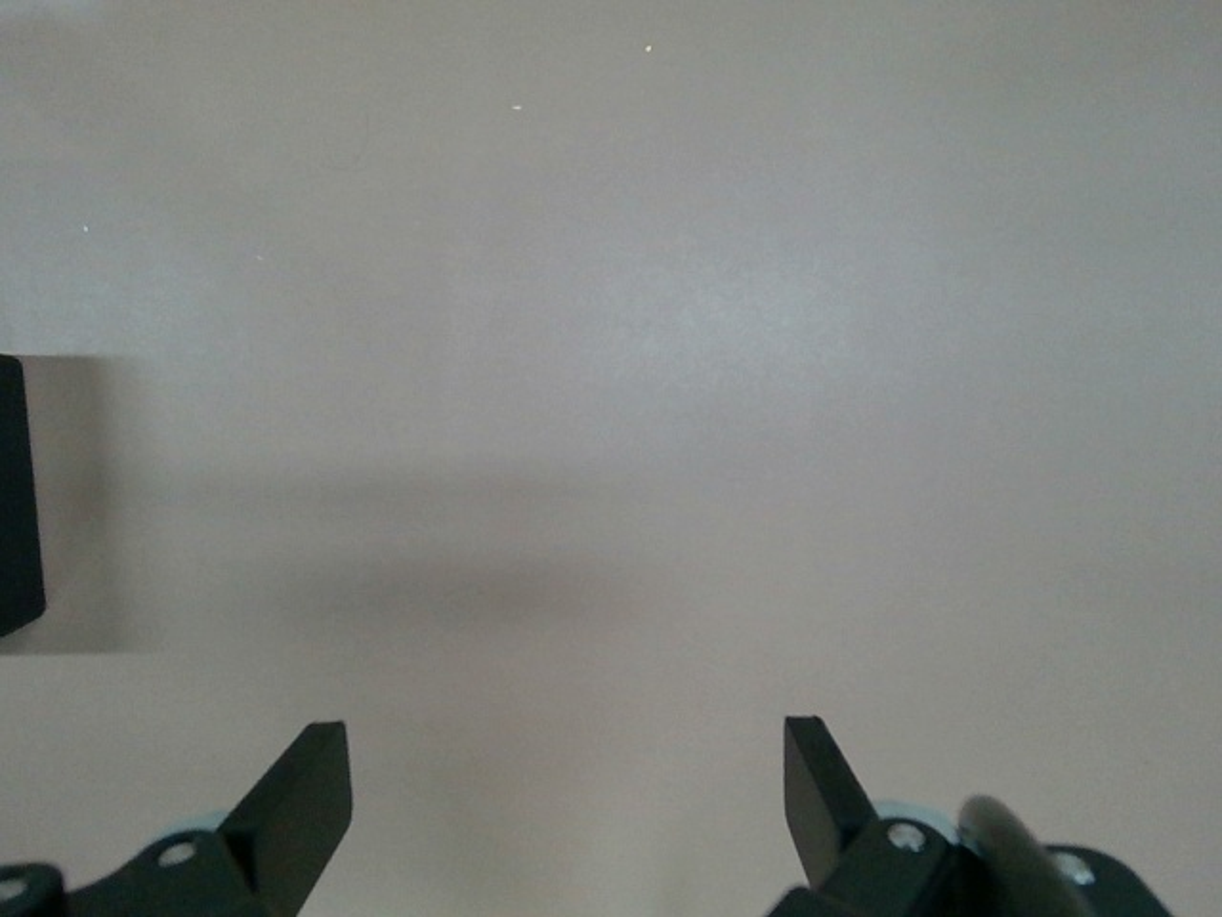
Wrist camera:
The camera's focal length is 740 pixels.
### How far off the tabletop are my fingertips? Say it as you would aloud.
Four hundred fifty-six millimetres.

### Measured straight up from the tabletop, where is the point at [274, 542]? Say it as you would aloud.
Zero millimetres.

